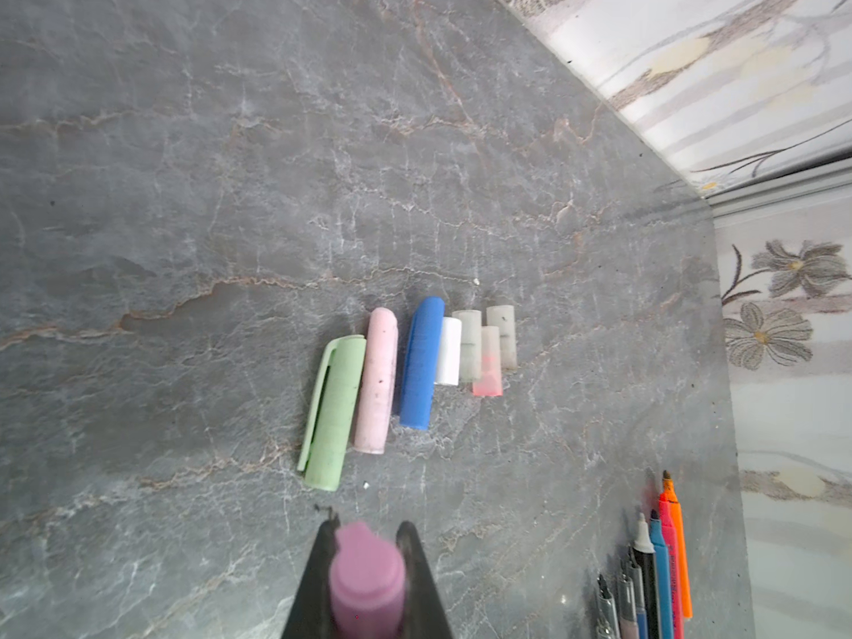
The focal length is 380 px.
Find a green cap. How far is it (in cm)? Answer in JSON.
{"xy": [335, 410], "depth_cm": 15.1}
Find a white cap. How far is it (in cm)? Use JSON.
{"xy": [449, 350], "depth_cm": 18.7}
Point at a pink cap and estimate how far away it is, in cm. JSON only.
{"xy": [378, 380], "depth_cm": 16.2}
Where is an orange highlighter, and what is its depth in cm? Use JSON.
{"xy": [680, 552], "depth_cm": 34.5}
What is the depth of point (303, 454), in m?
0.15
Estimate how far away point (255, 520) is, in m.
0.14
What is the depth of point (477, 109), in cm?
24.4
